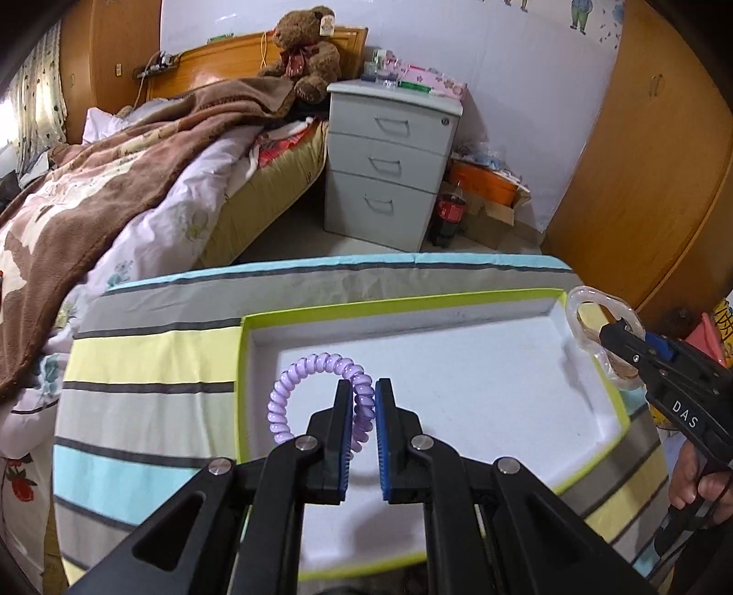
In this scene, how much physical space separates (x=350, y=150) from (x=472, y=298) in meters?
0.781

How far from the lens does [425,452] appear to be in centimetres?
7.2

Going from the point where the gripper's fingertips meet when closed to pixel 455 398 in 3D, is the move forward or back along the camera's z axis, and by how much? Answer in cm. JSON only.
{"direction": "forward", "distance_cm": 4.8}

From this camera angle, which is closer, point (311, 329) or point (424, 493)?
point (424, 493)

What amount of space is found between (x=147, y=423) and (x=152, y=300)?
11.2cm

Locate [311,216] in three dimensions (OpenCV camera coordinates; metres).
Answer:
(-0.209, -0.407, 1.105)

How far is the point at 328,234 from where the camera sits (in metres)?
1.055

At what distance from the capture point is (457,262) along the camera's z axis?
0.266m

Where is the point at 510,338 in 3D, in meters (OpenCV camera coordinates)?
(0.126, 0.020, 0.216)

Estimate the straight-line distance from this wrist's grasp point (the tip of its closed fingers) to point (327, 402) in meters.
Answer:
0.047

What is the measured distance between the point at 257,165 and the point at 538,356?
70.9cm

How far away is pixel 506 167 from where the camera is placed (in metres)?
1.036

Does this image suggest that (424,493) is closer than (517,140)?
Yes

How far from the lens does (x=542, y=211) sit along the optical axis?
112.4cm

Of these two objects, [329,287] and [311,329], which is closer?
[311,329]

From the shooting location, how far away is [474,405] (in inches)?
6.95

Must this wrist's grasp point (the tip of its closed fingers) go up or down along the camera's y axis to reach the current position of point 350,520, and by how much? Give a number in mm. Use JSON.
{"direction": "down", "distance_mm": 79}

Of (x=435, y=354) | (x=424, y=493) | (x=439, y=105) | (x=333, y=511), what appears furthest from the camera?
(x=439, y=105)

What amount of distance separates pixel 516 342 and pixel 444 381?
83mm

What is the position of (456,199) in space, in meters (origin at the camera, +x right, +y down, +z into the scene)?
(0.346, -0.422, 0.928)

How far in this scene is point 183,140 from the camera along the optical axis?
49.7 centimetres

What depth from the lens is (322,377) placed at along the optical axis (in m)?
0.178

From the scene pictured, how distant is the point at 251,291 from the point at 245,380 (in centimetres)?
9.0

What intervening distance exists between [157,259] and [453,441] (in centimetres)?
43.7

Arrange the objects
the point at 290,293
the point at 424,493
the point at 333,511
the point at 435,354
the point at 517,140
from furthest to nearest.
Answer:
the point at 517,140 > the point at 290,293 > the point at 435,354 > the point at 333,511 > the point at 424,493

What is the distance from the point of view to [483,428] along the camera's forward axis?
0.166 metres

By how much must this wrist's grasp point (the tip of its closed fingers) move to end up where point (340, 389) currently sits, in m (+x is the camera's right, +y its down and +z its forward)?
(-0.009, -0.005, -0.021)
